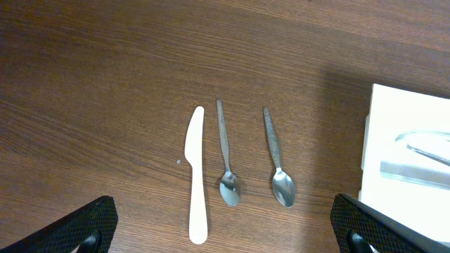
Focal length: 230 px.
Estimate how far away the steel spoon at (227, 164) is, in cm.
30.7
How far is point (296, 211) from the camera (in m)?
0.294
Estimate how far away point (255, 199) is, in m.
0.295
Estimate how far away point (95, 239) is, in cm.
8.2
